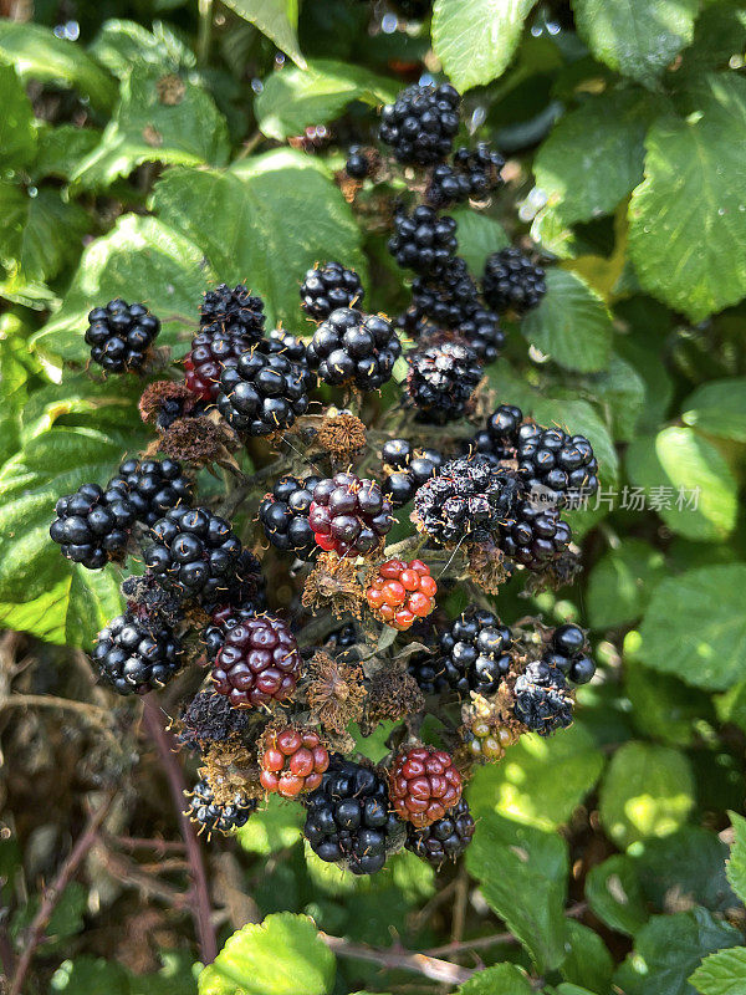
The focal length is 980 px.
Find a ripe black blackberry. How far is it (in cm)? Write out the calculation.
Pixel: (352, 819)
Edge pixels: (335, 758), (367, 873)
Apparent span = sqrt((367 - 335)^2 + (873 - 758)^2) = 119 px
True span ≈ 2.0 cm
Distance = focal length * true span / apparent span = 980 * 2.0 / 119 = 16.5 cm
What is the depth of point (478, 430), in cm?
19.0
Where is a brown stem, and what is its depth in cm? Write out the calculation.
Pixel: (185, 828)
Edge pixels: (148, 694), (213, 960)
Apparent span = sqrt((213 - 148)^2 + (960 - 694)^2) = 274 px
True span ≈ 6.4 cm
Distance = focal length * true span / apparent span = 980 * 6.4 / 274 = 22.9 cm
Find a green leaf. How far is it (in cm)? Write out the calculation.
Pixel: (262, 224)
Edge pixels: (156, 187), (362, 259)
Apparent span = sqrt((362 - 156)^2 + (259 - 187)^2) = 218 px
True span ≈ 4.9 cm
Distance = focal length * true span / apparent span = 980 * 4.9 / 218 = 22.0 cm
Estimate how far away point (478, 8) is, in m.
0.210
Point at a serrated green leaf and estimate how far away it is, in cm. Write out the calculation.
Pixel: (524, 883)
Edge pixels: (492, 814), (558, 964)
Apparent span = sqrt((558 - 492)^2 + (964 - 814)^2) = 164 px
True span ≈ 3.6 cm
Distance = focal length * true span / apparent span = 980 * 3.6 / 164 = 21.5 cm
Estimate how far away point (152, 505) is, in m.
0.174
